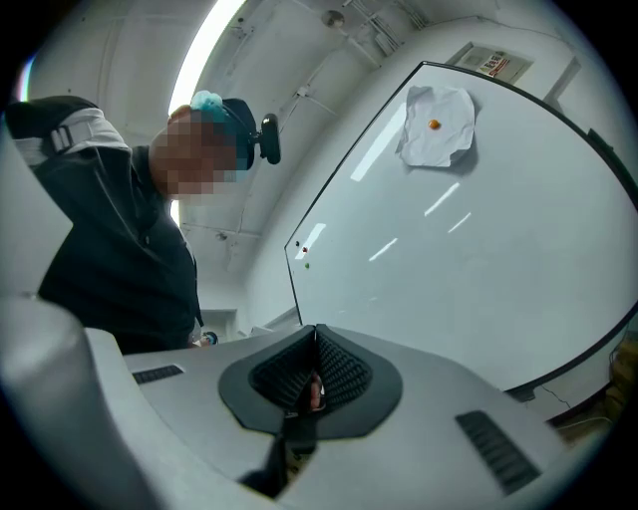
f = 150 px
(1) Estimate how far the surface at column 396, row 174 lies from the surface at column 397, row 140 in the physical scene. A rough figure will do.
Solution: 13cm
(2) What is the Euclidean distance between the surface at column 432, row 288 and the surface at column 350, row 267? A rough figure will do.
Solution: 28cm
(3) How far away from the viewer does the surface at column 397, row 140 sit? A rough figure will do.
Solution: 40cm
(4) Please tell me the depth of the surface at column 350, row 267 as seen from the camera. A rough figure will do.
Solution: 55cm
